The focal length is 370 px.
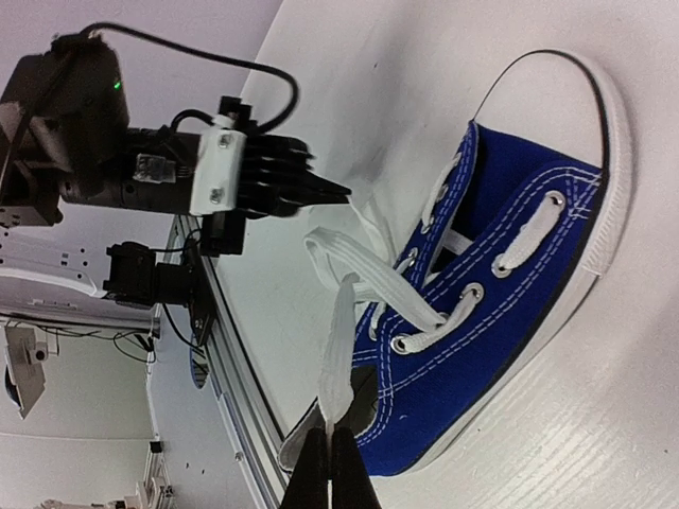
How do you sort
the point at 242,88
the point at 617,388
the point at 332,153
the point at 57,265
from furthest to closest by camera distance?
the point at 242,88, the point at 57,265, the point at 332,153, the point at 617,388

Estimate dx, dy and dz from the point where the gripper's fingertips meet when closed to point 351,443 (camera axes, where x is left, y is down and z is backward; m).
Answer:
(-0.003, -0.005, 0.012)

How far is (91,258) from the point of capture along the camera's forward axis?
0.426 metres

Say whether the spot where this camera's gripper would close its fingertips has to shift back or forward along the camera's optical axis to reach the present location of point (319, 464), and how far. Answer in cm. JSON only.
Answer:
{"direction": "back", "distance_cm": 1.9}

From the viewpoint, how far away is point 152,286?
18.97 inches

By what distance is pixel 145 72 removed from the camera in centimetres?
48.5

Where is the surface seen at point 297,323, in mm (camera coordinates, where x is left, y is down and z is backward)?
(31, 62, -328)

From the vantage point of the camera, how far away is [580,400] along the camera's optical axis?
0.132m

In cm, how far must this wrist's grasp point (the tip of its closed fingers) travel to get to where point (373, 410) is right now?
6.4

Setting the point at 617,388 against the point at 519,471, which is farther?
the point at 519,471

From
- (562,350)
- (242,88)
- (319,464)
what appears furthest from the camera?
(242,88)

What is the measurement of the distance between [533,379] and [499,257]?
2.94 inches

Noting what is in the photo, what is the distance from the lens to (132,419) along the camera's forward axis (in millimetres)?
1364

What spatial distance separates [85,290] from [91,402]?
3.881 ft

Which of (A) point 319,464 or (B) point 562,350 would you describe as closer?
(A) point 319,464

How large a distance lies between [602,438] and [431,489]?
0.110 metres

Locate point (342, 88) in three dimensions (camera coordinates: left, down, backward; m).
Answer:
(-0.010, -0.157, -0.320)

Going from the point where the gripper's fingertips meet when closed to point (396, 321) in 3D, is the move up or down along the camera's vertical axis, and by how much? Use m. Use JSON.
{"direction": "up", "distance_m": 0.025}

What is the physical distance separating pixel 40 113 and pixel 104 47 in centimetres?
4.7

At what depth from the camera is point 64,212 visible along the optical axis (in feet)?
1.810

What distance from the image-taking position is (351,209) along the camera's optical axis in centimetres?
28.6

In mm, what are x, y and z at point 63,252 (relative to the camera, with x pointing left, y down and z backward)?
(364, -3, -404)

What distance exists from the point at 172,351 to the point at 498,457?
0.628 m

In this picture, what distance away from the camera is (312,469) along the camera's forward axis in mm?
73

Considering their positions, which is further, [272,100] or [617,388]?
[272,100]

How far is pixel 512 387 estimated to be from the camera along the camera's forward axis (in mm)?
162

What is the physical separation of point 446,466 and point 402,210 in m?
0.166
